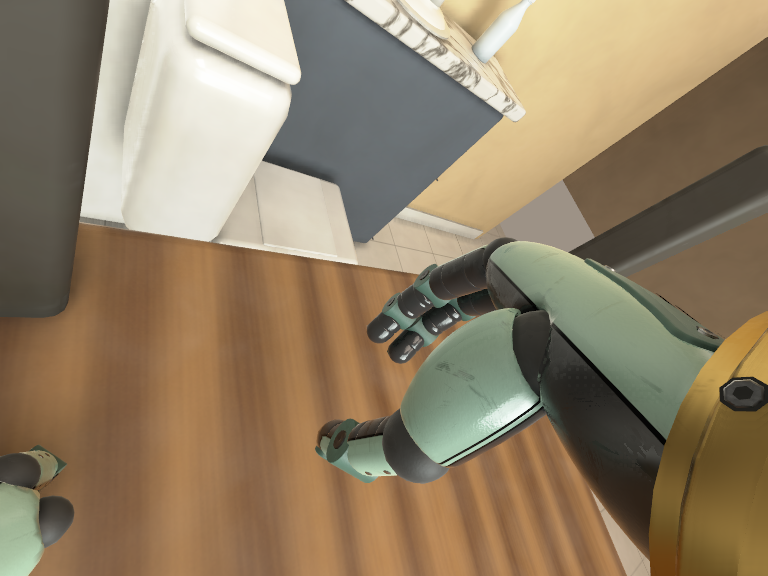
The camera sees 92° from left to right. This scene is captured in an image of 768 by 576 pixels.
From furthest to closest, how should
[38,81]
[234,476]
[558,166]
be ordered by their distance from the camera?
1. [558,166]
2. [234,476]
3. [38,81]

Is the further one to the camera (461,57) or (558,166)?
(558,166)

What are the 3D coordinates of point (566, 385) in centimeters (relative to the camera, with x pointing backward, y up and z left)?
(-6.2, -1.6, -3.1)

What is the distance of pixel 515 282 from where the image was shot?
9.1 cm

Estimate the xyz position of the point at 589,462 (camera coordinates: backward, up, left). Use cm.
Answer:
(-5.7, -2.7, -3.2)

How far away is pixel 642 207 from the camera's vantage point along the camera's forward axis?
170.95 inches

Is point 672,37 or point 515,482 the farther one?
point 672,37

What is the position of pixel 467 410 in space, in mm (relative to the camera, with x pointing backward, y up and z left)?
(-77, -25, -17)

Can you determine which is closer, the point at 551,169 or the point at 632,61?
the point at 632,61

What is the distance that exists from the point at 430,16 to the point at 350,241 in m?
0.622

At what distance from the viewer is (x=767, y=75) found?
11.935 ft

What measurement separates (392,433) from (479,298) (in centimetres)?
7.1

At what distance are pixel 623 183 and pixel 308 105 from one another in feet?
15.617

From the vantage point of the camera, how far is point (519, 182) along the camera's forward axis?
2060 millimetres

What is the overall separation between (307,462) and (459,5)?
4.389 ft

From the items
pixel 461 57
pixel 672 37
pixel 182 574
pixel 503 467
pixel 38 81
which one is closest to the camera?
pixel 38 81

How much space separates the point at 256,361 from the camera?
26.8 centimetres

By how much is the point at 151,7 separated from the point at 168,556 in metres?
0.797

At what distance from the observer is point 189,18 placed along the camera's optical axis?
460 mm

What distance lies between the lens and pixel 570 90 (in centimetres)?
154.1

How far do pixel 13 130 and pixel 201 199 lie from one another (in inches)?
25.37

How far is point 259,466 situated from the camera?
23.7cm

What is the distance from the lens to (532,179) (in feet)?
6.775
